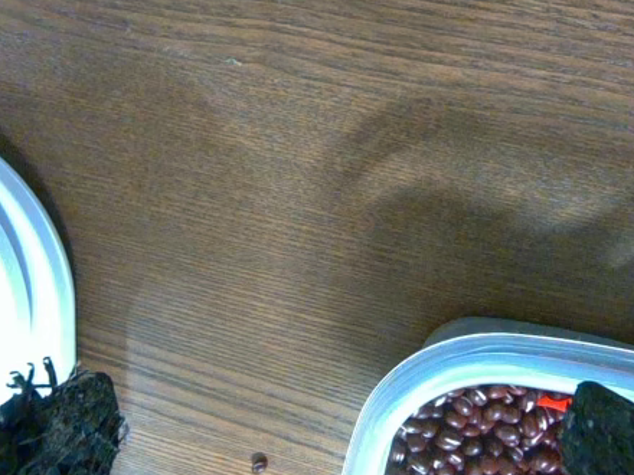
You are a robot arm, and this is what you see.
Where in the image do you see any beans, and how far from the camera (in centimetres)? (496, 433), 15.3 centimeters
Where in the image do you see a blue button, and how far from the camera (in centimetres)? no blue button in view
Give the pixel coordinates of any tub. (496, 350)
